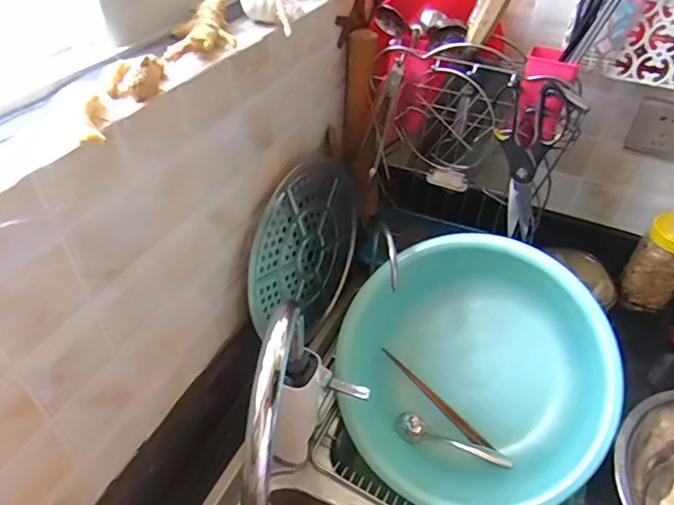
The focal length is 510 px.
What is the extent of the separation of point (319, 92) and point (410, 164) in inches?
7.66

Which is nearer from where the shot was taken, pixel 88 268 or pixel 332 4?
pixel 88 268

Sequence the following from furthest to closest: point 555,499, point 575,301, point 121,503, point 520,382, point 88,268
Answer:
point 520,382 → point 575,301 → point 555,499 → point 121,503 → point 88,268

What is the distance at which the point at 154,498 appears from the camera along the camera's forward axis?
0.573m

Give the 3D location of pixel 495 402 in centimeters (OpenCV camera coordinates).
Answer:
(26.0, 24.6, 82.6)

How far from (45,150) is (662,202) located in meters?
0.879

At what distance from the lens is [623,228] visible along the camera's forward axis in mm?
883

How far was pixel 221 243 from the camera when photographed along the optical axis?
22.61 inches

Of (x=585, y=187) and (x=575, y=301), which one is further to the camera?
(x=585, y=187)

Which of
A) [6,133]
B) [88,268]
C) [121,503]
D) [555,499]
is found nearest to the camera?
[6,133]

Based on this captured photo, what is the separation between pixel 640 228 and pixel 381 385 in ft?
1.708

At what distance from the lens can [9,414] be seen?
0.385m

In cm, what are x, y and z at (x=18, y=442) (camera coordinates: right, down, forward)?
(-25.1, 15.0, 40.2)

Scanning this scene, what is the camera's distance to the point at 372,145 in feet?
2.564

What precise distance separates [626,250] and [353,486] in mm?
626

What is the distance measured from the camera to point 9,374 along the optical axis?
0.373 meters

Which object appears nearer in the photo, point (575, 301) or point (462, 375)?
point (575, 301)

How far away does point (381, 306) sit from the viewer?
837mm

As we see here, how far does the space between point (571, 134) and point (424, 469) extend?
0.497 metres

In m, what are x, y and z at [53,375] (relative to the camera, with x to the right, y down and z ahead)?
(-0.230, 0.099, 0.412)

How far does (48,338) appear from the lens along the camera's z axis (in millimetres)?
397

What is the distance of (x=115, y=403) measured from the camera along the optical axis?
496 mm

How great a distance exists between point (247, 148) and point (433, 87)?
282mm
